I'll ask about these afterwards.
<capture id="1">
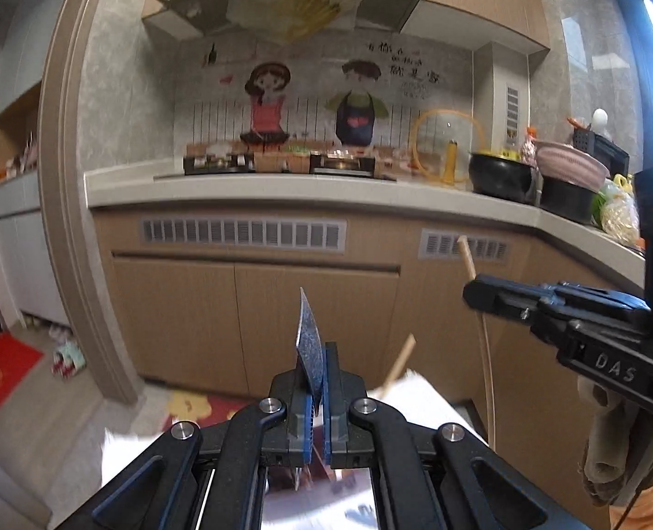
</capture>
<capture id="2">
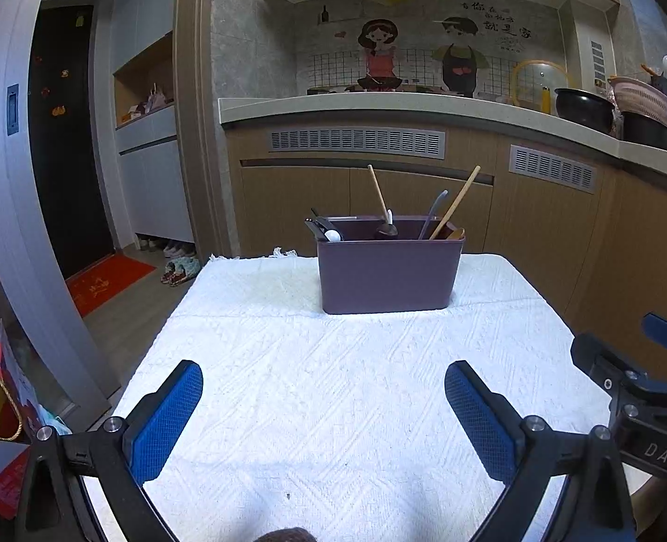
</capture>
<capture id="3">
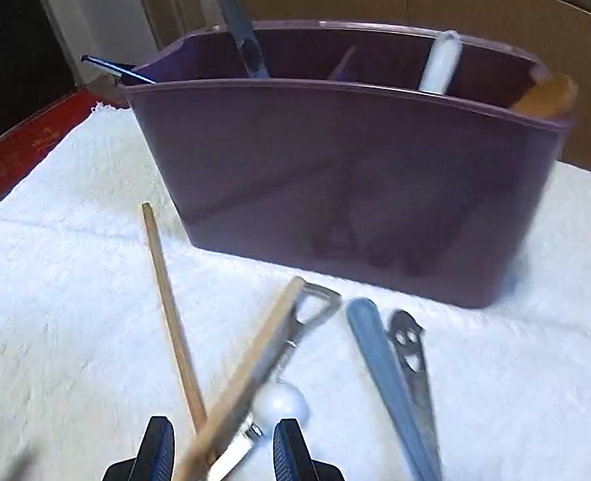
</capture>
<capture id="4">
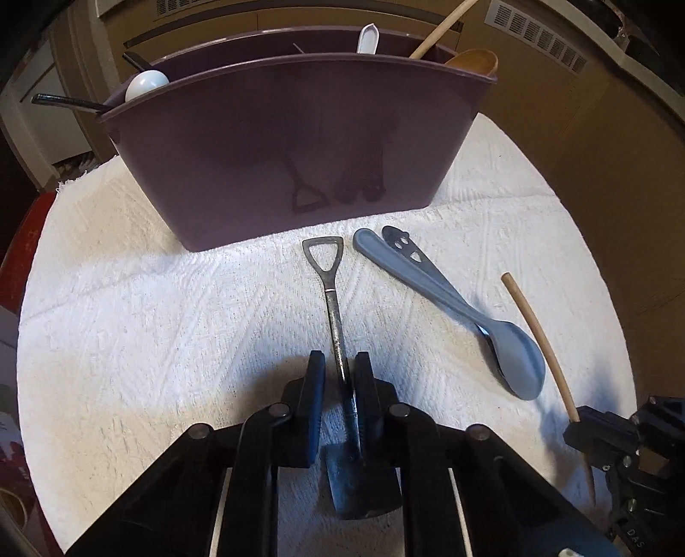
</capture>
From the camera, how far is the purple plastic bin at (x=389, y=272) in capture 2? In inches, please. 13.6
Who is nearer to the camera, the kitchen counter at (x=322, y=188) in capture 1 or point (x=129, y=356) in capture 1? kitchen counter at (x=322, y=188) in capture 1
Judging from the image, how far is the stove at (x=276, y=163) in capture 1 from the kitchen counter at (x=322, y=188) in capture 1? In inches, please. 11.8
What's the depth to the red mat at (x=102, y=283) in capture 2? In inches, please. 56.8
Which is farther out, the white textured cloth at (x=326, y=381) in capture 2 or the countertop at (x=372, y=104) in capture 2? countertop
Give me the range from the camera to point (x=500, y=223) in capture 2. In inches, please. 29.2
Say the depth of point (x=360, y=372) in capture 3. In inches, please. 6.7
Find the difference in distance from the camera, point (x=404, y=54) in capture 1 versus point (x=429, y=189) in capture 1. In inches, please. 13.5
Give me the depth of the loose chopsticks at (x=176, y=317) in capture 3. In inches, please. 7.8
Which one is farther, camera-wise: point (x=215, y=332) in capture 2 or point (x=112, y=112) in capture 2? point (x=112, y=112) in capture 2
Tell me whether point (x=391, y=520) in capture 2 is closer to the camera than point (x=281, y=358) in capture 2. Yes
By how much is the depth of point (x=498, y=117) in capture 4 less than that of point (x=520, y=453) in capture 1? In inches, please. 4.5
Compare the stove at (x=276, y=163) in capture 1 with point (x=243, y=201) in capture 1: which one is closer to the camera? point (x=243, y=201) in capture 1
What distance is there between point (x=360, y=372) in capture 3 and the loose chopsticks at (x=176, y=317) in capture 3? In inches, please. 3.7
